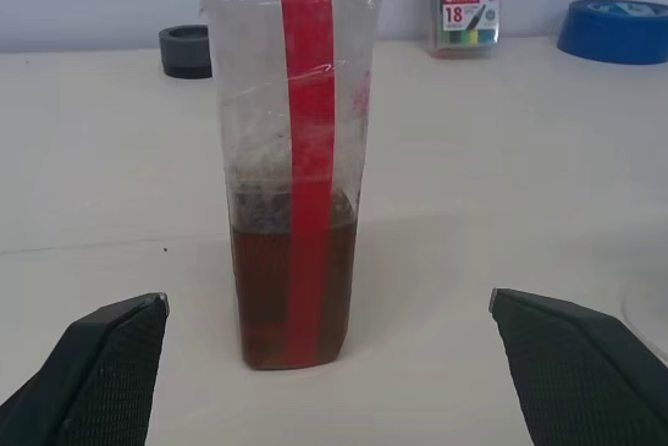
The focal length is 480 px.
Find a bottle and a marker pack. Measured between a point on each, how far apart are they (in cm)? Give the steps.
Bottle: at (291, 165), depth: about 14.5 cm
Marker pack: at (468, 9), depth: about 49.7 cm
Offset across the image: about 30.0 cm
Depth offset = 49.7 - 14.5 = 35.2 cm
Straight-line distance = sqrt(offset across the image^2 + depth offset^2) = sqrt(30.0^2 + 35.2^2) = 46.2 cm
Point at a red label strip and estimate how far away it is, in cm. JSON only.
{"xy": [307, 105], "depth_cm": 13.6}
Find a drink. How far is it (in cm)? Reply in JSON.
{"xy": [263, 295], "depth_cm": 16.6}
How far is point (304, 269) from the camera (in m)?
0.162
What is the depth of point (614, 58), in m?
0.519
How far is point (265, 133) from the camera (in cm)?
14.1
